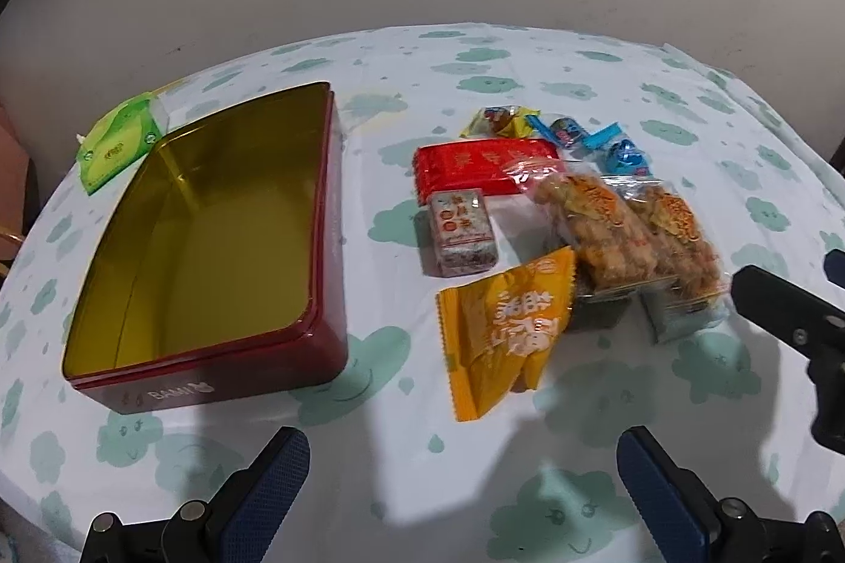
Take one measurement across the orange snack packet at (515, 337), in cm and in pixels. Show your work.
Actual size ≈ 5.4 cm
Endpoints: (494, 275), (534, 388)
Apparent size = √((534 − 494)² + (388 − 275)²) = 120 px
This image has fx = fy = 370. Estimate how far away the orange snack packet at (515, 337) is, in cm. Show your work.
Depth = focal length × actual size ÷ apparent size = 370 × 5.4 ÷ 120 = 16.7 cm
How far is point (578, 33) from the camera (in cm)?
47.1
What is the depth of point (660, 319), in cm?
17.9
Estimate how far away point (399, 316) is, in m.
0.192
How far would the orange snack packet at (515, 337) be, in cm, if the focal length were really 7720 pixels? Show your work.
Depth = focal length × actual size ÷ apparent size = 7720 × 5.4 ÷ 120 = 347.4 cm
